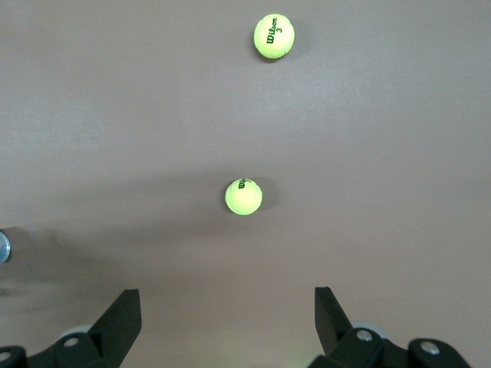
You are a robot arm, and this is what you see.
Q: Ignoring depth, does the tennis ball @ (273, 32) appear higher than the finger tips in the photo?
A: Yes.
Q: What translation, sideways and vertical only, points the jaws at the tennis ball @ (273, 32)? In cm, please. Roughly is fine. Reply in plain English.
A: Getting the TCP in line with the tennis ball @ (273, 32) takes 6 centimeters to the right and 27 centimeters up.
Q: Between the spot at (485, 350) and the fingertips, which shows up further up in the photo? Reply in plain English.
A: In the photo, the fingertips appear further up.
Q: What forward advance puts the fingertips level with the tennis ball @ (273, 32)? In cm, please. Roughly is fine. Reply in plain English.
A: Looking down the gripper's axis, the fingertips are behind the tennis ball @ (273, 32) by 34 centimeters.
